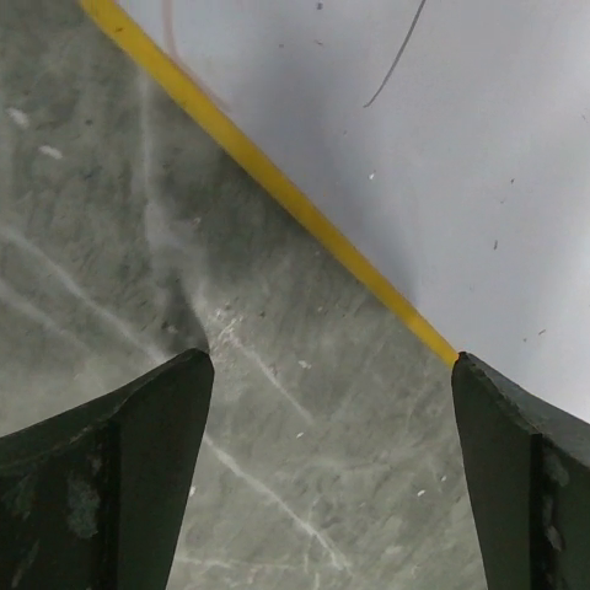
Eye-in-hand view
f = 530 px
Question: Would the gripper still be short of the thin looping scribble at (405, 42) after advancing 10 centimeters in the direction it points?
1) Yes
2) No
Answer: 2

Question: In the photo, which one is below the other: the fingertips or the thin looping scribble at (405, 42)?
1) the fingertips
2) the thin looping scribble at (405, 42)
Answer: 1

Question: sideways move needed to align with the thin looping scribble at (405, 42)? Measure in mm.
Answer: Right: 19 millimeters.

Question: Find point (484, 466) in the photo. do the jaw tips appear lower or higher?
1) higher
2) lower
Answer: 1

